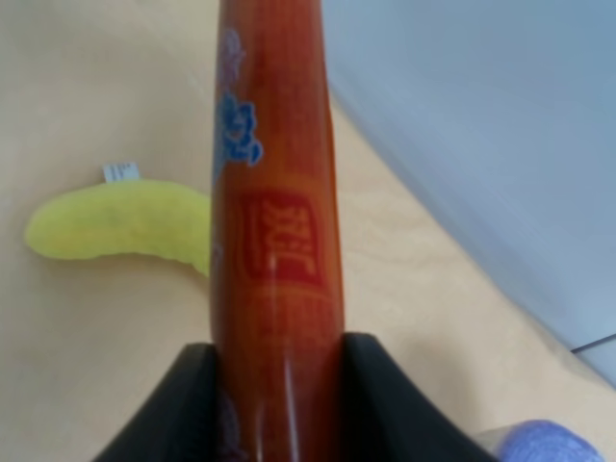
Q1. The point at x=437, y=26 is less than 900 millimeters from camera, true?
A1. Yes

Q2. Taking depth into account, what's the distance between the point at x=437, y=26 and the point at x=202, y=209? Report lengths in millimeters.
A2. Approximately 192 millimeters

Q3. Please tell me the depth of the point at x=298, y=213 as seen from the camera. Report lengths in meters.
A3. Approximately 0.11 meters

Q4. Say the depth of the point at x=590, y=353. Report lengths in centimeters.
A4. Approximately 44 centimeters

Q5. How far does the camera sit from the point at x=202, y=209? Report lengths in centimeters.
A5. Approximately 36 centimeters

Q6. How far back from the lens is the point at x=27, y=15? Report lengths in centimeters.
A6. Approximately 42 centimeters

